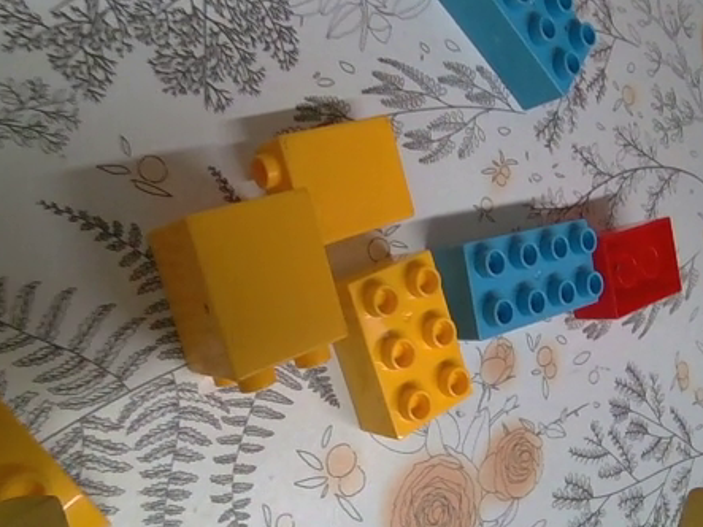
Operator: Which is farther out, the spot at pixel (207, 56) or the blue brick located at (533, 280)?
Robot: The blue brick located at (533, 280)
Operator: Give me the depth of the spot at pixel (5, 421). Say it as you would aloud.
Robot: One hundred twenty-three millimetres
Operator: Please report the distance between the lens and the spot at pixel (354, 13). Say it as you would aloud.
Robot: Two hundred one millimetres
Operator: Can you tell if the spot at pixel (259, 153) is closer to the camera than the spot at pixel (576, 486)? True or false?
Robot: True
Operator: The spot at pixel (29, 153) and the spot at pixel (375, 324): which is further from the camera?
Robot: The spot at pixel (375, 324)
